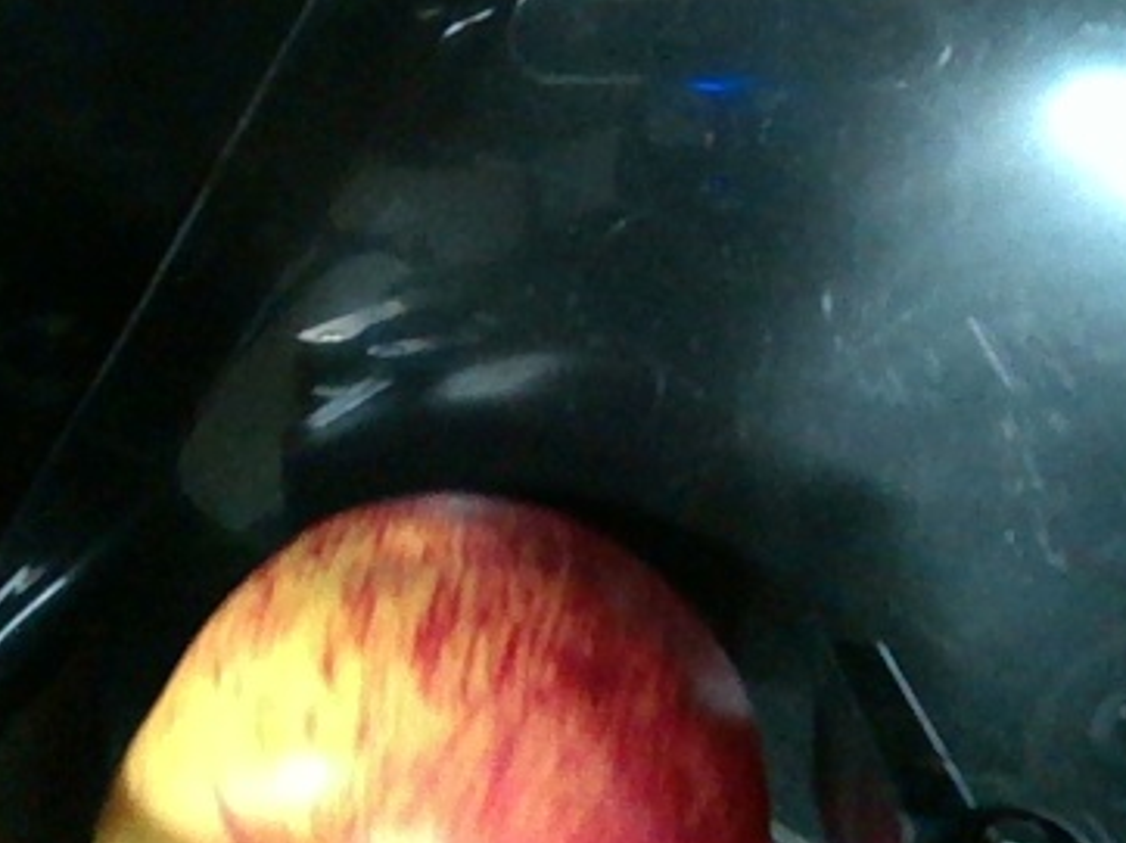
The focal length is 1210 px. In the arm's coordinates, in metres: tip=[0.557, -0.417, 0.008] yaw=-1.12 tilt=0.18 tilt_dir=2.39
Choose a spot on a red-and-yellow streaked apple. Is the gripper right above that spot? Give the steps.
Red-and-yellow streaked apple: pixel (433, 763)
Going straight down, the gripper lands at: (476, 664)
Offset right in the image ≈ 0.010 m (as if seen from straight overhead; perspective puts the point's pixel left of the landing spot)
Offset up in the image ≈ 0.024 m (as if seen from straight overhead; perspective puts the point's pixel below the landing spot)
Image right, in the arm's axes = (cos(yaw), sin(yaw)) = (cos(-1.12), sin(-1.12)) = (0.436, -0.900)
Image up, in the arm's axes = (-sin(yaw), cos(yaw)) = (0.900, 0.436)
Move = offset right * image right + offset up * image up = 0.010 * (0.436, -0.900) + 0.024 * (0.900, 0.436) = (0.026, 0.001) m
New position = tip + move = (0.557, -0.417) + (0.026, 0.001) = (0.583, -0.416) m
Length of the move = sqrt(0.026^2 + 0.001^2) = 0.026 m
Lined up (within 0.02 m)? 0.026 >= 0.02, so no
